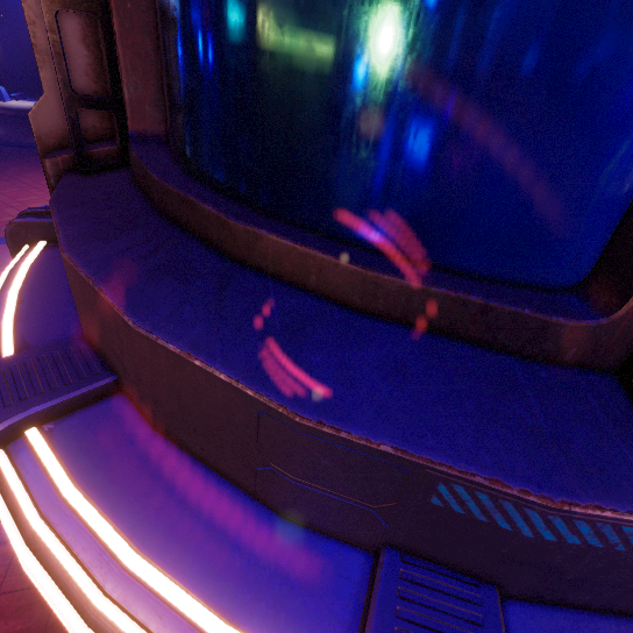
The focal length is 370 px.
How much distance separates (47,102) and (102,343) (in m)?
2.42

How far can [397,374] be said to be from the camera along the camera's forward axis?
4.61ft

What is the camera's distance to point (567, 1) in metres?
1.06

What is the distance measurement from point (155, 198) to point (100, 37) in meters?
1.48

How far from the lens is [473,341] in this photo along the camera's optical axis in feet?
4.93

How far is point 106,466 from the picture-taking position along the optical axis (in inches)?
69.8

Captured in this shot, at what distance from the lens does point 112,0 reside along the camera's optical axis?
7.87ft

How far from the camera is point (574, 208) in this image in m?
1.35

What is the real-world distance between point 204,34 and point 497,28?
1.31 metres

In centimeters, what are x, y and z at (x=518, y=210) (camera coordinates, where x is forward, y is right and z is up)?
(138, 77, 40)

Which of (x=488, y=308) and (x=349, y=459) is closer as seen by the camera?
(x=349, y=459)

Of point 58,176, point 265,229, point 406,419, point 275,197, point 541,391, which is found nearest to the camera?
point 406,419

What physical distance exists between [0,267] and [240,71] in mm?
13601

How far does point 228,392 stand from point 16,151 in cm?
2762

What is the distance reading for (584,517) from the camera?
1.12m

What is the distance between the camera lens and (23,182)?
1783 centimetres

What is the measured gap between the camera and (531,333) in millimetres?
1404

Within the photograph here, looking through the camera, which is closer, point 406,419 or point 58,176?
point 406,419

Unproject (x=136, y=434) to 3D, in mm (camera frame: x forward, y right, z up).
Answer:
(1928, -905, -599)

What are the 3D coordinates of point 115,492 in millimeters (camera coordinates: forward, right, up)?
(1676, -876, -774)

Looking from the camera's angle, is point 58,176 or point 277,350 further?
point 58,176

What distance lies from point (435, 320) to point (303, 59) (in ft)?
3.80

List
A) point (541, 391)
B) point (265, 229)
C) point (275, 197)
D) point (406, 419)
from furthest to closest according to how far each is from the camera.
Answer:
point (275, 197) > point (265, 229) > point (541, 391) > point (406, 419)
